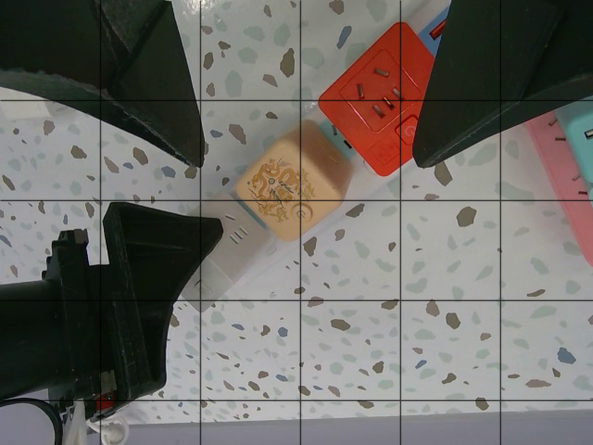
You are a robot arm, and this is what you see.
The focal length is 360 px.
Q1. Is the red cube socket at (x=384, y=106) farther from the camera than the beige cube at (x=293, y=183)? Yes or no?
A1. no

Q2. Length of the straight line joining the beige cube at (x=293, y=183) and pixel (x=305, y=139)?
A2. 3.0 centimeters

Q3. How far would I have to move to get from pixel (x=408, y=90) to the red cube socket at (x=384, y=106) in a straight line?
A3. 1.4 centimeters

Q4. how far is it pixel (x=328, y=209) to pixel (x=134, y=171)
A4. 23.6 centimeters

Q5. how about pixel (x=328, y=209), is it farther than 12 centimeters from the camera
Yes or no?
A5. yes

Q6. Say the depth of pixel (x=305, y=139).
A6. 23.0 centimeters

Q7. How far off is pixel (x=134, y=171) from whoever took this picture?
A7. 36.9 centimeters

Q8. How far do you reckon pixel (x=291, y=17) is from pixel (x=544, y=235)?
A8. 25.9 centimeters

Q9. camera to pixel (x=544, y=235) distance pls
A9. 28.5 centimeters

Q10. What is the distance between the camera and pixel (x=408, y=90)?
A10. 18.2 centimeters

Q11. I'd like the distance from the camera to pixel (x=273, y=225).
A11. 24.4 centimeters

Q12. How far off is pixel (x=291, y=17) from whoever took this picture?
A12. 26.2 centimeters

